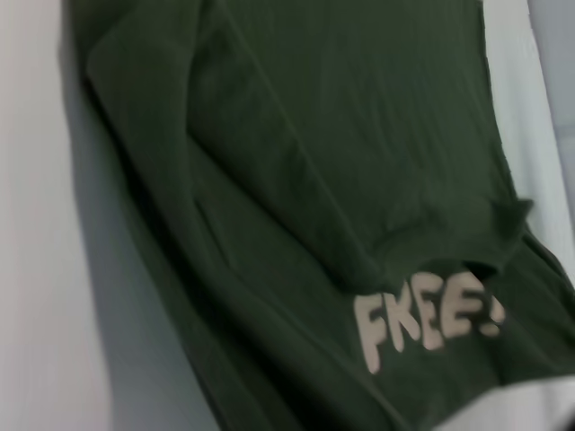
How far away does the spot at (508, 108) sit from the point where this was shot? Reply in plain English.

The camera sees the spot at (508, 108) at a depth of 692 mm.

Distance of the spot at (494, 76) from the lens? Reply in plain English.

The depth of the spot at (494, 76) is 667 mm.

Does the spot at (553, 125) appear deeper in the image than the spot at (493, 52)?

Yes.

Estimate, in the real 3D scene, the distance from the spot at (518, 147) to the spot at (494, 76). Reply in plain English.

The distance from the spot at (518, 147) to the spot at (494, 76) is 98 mm.

Q: distance between the spot at (508, 108) and the spot at (553, 125)? Reply in plain English.

distance from the spot at (508, 108) to the spot at (553, 125) is roughly 234 mm

what's the real distance the spot at (573, 159) to the spot at (570, 43)
Reply in plain English.

The distance from the spot at (573, 159) to the spot at (570, 43) is 180 mm.

